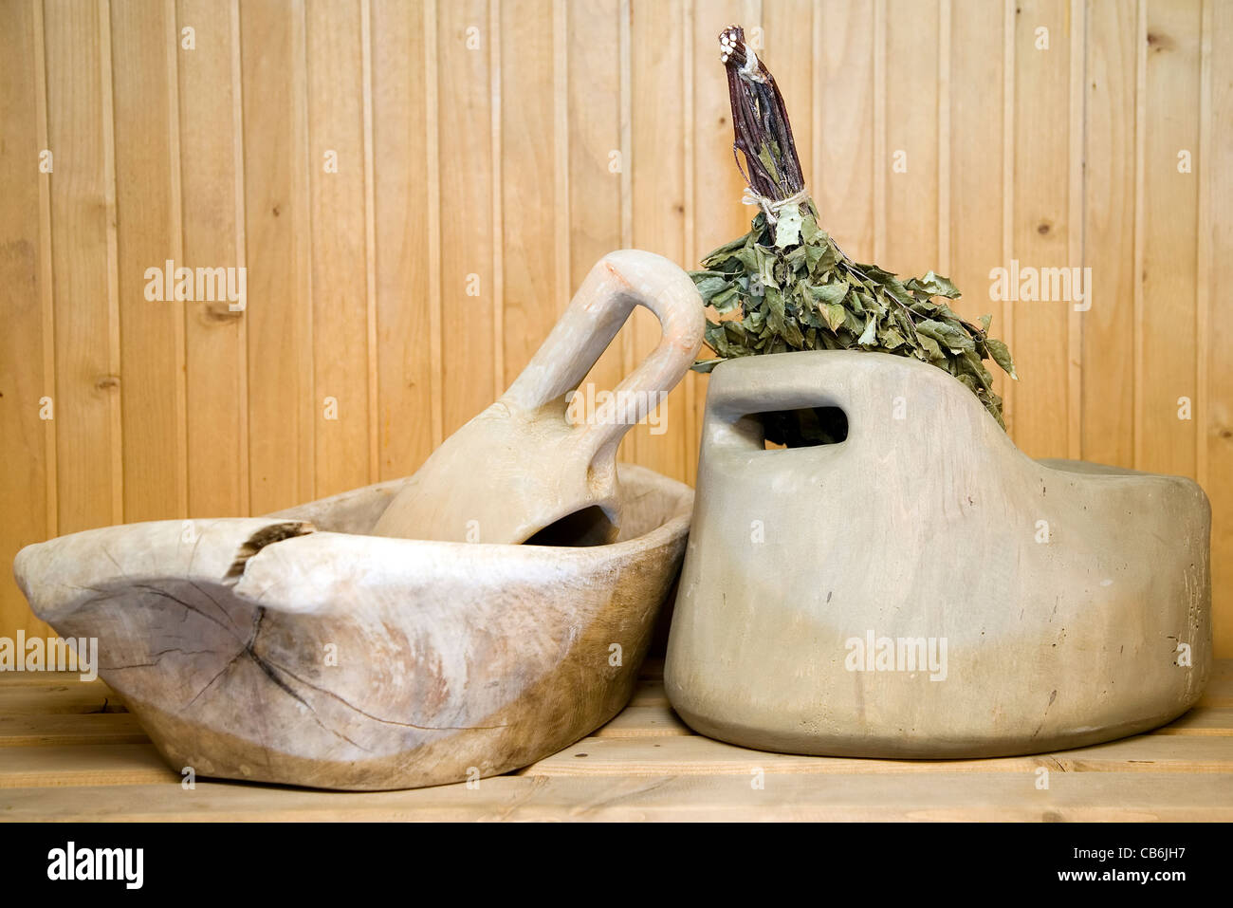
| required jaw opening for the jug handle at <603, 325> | 8.7 cm |
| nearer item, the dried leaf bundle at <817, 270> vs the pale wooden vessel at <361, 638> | the pale wooden vessel |
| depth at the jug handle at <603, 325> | 109.3 cm |
